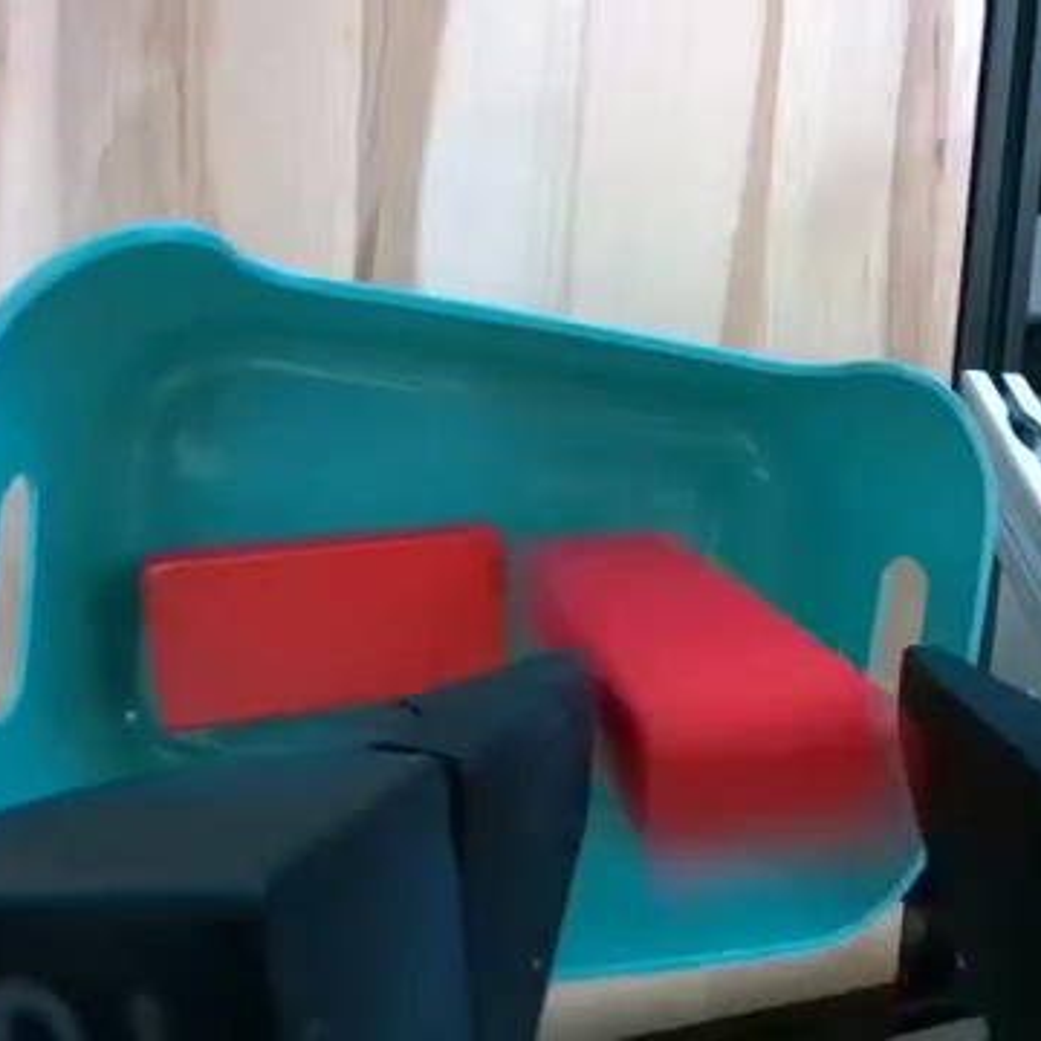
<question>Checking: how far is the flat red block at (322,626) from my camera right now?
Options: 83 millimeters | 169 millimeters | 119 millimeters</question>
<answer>169 millimeters</answer>
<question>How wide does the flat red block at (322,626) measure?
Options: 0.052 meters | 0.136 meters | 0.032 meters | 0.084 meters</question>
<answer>0.032 meters</answer>
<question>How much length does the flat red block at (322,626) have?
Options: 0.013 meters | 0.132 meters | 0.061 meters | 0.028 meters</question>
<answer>0.061 meters</answer>
